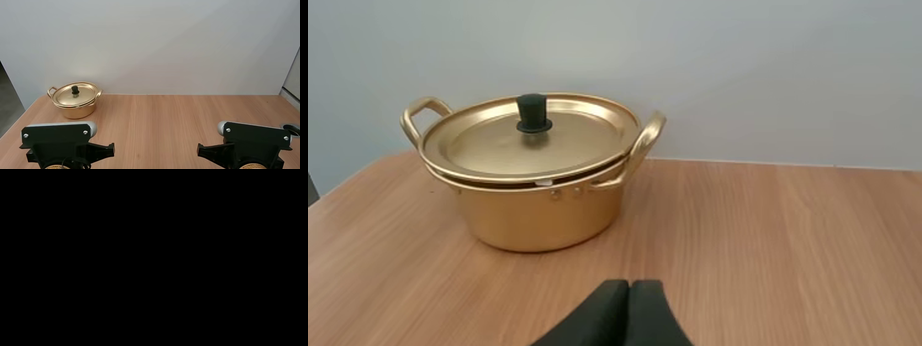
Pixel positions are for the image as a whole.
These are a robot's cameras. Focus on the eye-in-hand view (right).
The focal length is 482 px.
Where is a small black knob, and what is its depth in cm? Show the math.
Location: (534, 110)
Edges: (534, 94), (534, 134)
Span in pixels = 134 − 94 = 40 px
Actual span ≈ 3.0 cm
Distance from the camera = focal length × actual span ÷ span in pixels = 482 × 3.0 ÷ 40 = 36.1 cm
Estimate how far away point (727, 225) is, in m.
0.40
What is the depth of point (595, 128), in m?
0.39
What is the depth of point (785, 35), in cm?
43.3
